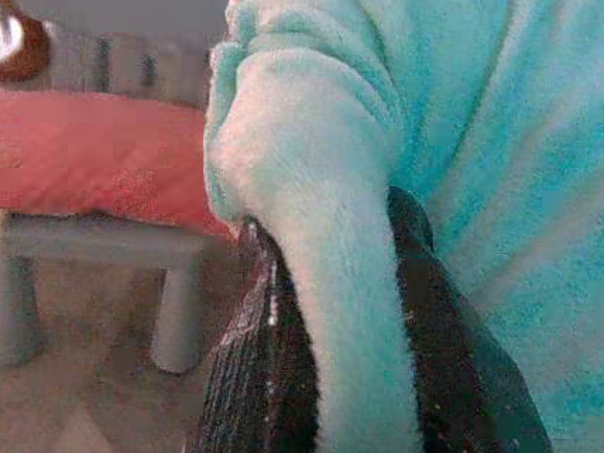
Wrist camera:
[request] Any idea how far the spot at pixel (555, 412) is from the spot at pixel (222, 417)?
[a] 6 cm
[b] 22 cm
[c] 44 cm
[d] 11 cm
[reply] [a]
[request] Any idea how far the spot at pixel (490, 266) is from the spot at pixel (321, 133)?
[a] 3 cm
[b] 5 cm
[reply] [b]
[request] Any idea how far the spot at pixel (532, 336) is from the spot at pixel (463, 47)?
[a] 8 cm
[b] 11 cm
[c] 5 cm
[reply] [c]
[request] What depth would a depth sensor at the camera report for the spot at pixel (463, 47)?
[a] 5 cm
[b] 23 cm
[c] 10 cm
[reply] [c]
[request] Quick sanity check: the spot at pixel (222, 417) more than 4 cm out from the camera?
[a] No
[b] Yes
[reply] [b]
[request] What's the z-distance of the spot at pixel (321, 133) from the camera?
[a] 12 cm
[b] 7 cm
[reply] [b]
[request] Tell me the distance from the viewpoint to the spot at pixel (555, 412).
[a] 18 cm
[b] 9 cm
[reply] [b]
